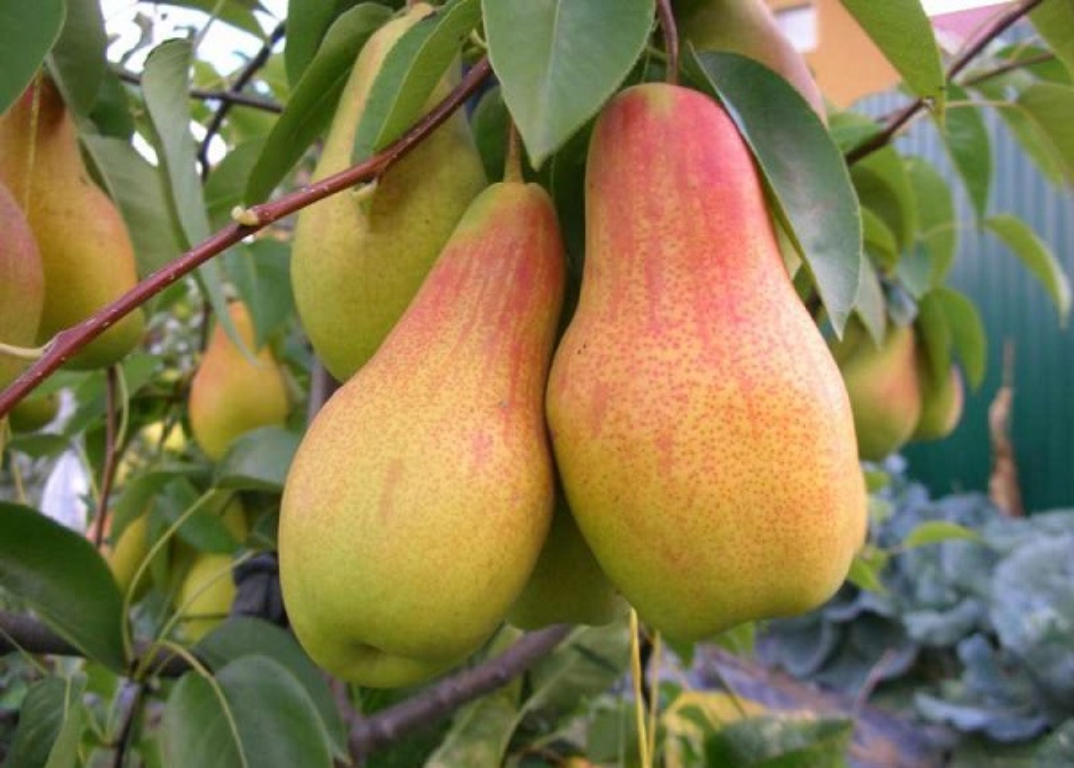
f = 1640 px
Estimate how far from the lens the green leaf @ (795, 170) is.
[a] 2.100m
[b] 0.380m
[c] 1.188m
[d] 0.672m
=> [b]
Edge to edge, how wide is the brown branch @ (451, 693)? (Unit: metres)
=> 0.010m.
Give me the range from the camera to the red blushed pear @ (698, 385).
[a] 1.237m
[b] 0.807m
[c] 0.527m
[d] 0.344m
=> [d]
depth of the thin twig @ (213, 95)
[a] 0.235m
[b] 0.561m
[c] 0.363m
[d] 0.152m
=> [b]
